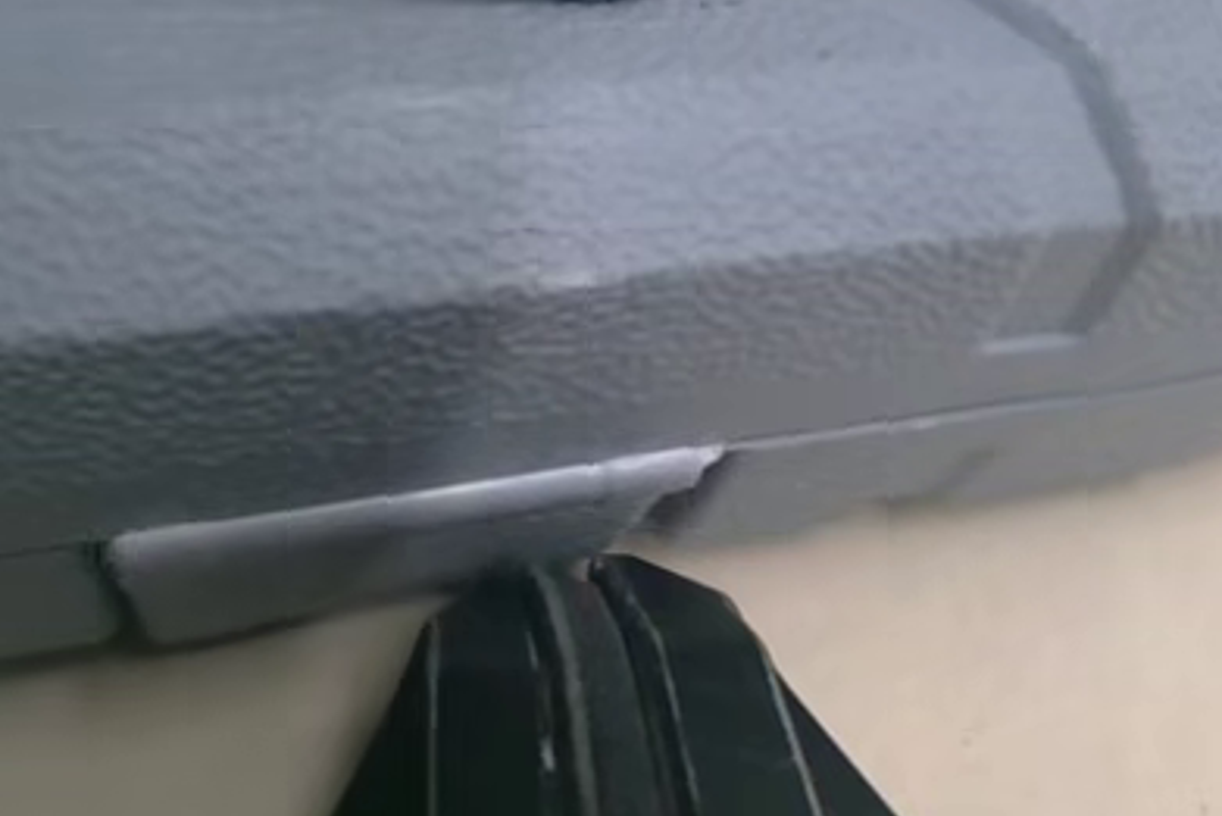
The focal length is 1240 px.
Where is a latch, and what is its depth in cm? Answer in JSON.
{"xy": [398, 548], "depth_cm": 7.8}
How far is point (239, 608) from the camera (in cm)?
8.2
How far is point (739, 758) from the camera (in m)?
0.068
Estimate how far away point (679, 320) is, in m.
0.069
